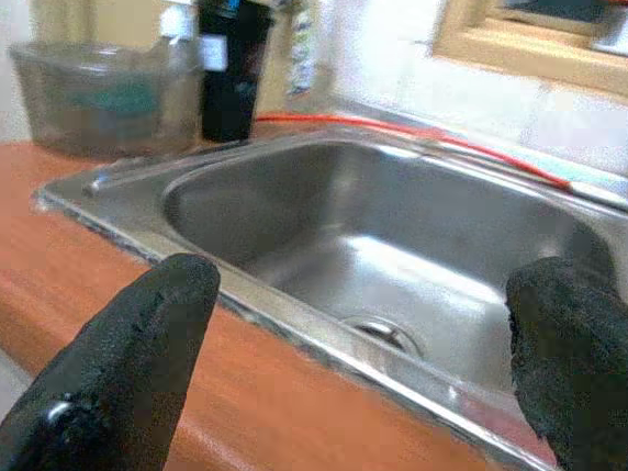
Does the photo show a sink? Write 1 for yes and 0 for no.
1
